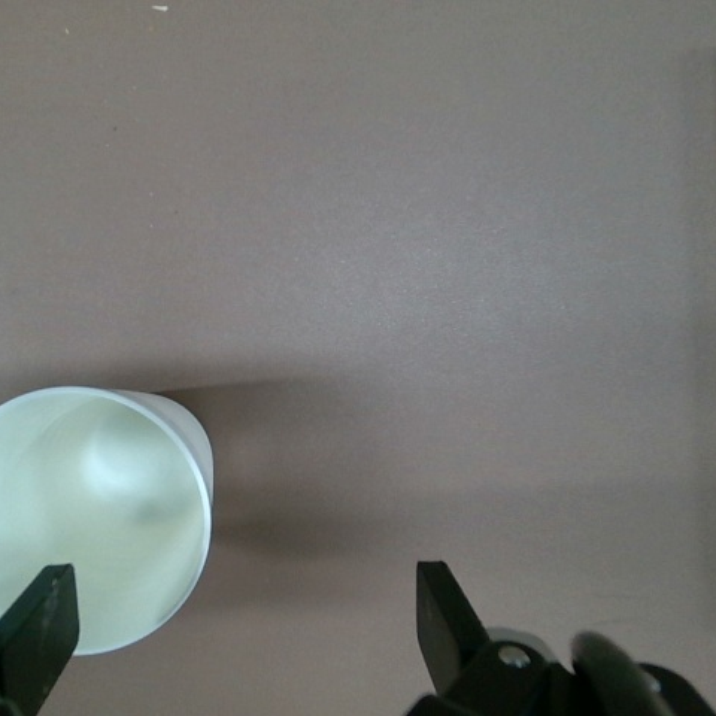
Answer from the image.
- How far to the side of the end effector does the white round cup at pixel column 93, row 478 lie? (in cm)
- Left 6.7 cm
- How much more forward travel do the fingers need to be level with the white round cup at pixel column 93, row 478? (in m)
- 0.074 m
